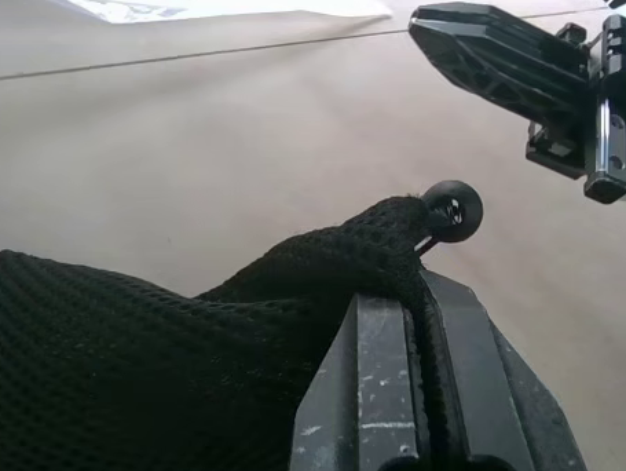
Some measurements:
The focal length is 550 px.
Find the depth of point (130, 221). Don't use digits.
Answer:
two hundred eleven millimetres
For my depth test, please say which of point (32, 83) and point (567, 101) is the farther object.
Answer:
point (32, 83)
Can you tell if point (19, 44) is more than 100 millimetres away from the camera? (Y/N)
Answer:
Y
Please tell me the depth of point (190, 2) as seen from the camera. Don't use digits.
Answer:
two hundred ninety millimetres
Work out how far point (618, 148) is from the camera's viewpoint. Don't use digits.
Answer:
one hundred seventy-seven millimetres
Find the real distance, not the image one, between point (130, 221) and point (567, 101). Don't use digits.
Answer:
one hundred seventy millimetres
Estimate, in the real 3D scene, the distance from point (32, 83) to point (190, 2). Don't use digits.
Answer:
ninety-eight millimetres
